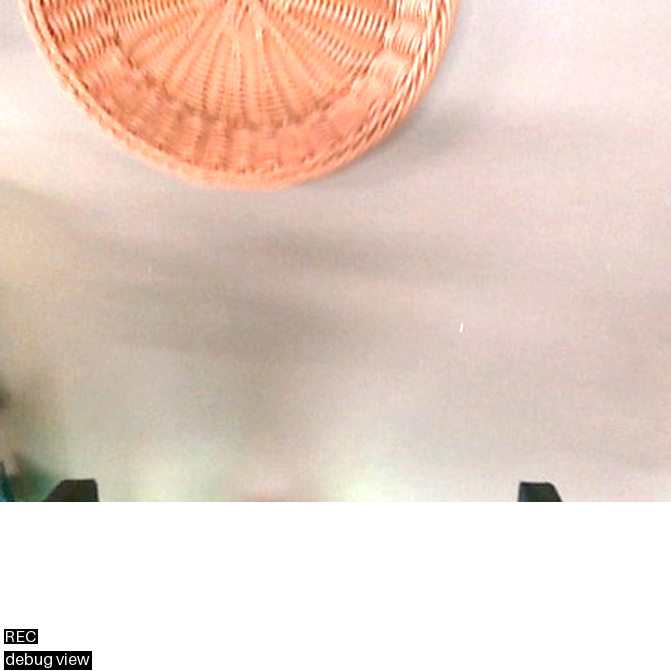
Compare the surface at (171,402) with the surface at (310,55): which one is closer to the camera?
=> Closer: the surface at (310,55)
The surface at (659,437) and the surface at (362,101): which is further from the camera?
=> I'd go with the surface at (659,437).
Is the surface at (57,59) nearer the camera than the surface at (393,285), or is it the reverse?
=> I'd say the surface at (57,59).
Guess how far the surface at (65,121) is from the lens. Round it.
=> It's roughly 58 cm from the lens.
